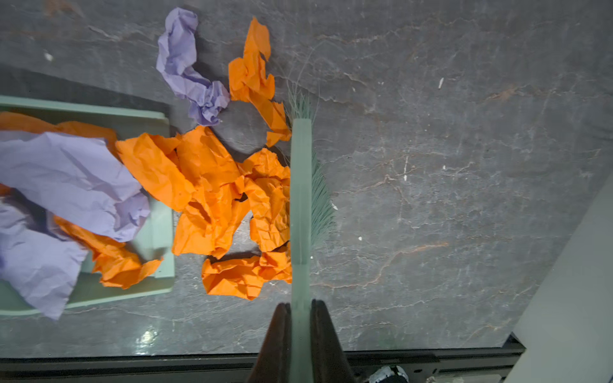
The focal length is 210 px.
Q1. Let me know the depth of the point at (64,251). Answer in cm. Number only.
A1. 15.8

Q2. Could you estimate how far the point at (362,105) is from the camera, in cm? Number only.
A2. 19.3

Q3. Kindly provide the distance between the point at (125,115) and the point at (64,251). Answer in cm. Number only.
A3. 10.4

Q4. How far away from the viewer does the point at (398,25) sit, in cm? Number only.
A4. 18.0

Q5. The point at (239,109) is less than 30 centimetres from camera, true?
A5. yes

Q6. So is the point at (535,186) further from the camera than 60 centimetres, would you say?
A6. no

